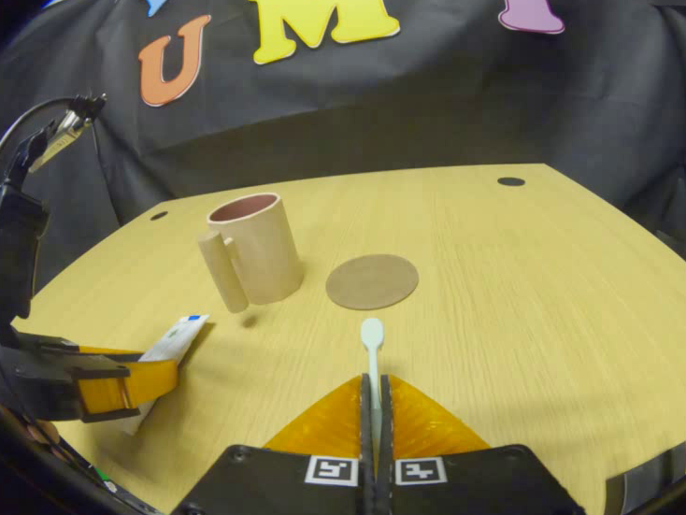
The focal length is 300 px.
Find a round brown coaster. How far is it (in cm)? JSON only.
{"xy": [375, 279], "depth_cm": 28.6}
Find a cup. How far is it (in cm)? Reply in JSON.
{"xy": [250, 256], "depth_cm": 24.0}
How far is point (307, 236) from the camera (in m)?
0.400
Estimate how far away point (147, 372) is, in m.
0.139
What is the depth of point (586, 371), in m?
0.148
